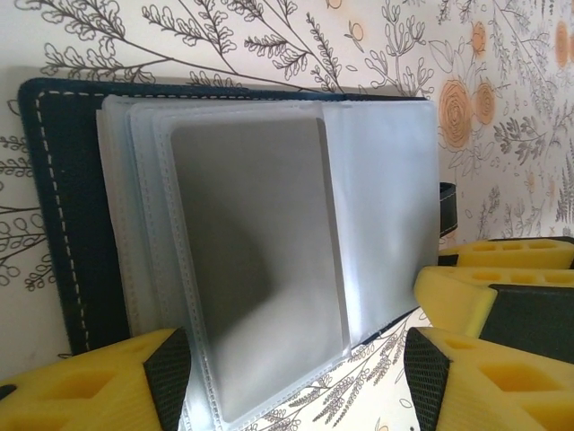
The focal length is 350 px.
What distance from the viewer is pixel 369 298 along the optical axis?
0.139m

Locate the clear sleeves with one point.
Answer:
(377, 206)

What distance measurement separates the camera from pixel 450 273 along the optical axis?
0.476 ft

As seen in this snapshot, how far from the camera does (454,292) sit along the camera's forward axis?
0.453 feet

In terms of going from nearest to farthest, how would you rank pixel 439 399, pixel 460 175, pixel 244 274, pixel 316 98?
pixel 439 399, pixel 244 274, pixel 316 98, pixel 460 175

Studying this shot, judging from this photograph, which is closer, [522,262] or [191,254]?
[191,254]

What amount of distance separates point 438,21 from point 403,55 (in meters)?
0.040

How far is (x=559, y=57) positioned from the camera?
0.314 metres

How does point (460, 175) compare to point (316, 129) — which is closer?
point (316, 129)

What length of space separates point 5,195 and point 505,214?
0.930ft

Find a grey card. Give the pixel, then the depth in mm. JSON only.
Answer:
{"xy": [256, 270], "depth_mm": 103}

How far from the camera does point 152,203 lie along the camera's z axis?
0.086 meters

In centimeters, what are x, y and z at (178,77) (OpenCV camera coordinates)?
(-3.1, -3.9, 9.8)

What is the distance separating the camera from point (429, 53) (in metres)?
0.179

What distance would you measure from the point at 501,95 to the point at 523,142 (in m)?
0.054

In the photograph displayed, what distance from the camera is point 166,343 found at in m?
0.081

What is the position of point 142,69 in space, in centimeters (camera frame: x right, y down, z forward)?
(-3.9, -3.9, 9.2)

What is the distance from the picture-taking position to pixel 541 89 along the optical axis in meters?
0.289

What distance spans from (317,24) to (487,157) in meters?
0.160
